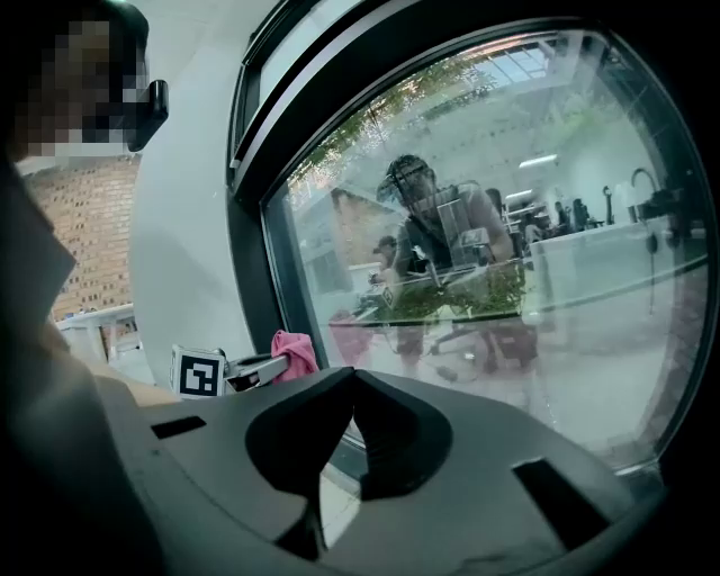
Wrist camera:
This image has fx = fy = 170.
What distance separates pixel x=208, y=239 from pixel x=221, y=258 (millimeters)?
Around 63 millimeters, point to point.
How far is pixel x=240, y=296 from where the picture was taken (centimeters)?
About 40.7 centimeters from the camera.
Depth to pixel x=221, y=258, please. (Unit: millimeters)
382 millimeters or so.
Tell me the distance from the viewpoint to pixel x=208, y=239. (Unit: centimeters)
Roughly 35.8 centimeters from the viewpoint.
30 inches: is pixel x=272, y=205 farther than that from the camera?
no
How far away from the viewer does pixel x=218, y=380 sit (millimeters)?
177 millimeters or so.
